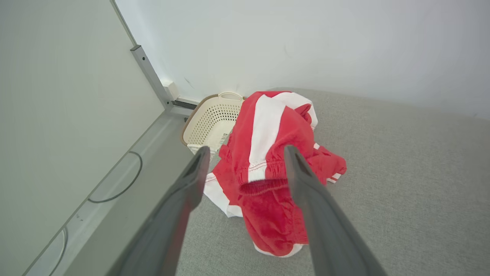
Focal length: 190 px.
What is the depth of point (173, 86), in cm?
97.4
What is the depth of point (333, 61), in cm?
54.5
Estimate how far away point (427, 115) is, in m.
0.352
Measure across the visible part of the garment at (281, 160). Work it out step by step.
Physical span: about 21.5 cm
Endpoints: (246, 228), (312, 103)
Span in the image = sqrt((312 - 246)^2 + (228 - 103)^2) = 141 px
